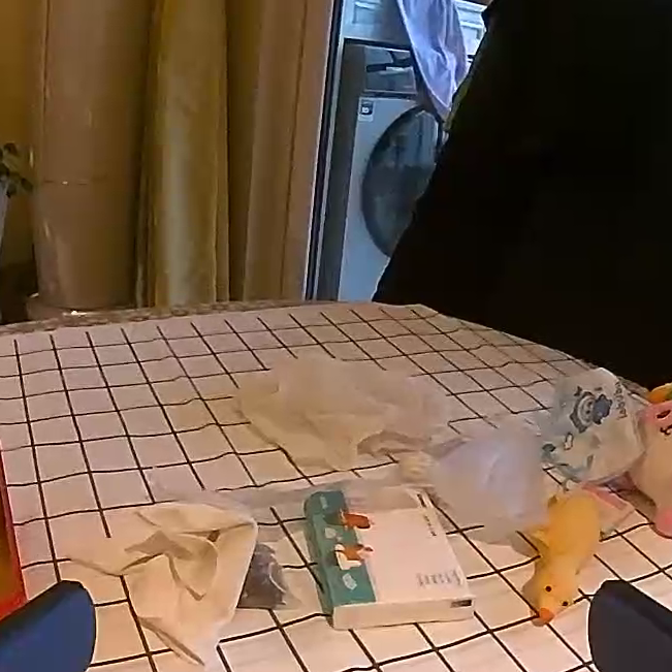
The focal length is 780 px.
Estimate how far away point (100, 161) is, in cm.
182.4
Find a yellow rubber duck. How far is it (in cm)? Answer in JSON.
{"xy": [562, 553], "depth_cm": 49.2}
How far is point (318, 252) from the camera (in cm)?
195.3
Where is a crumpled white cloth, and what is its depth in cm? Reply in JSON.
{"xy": [186, 556], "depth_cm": 44.5}
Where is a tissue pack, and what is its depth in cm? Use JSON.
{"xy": [386, 556], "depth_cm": 47.1}
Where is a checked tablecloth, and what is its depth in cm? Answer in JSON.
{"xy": [164, 374], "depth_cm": 72.0}
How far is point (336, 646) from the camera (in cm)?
42.7
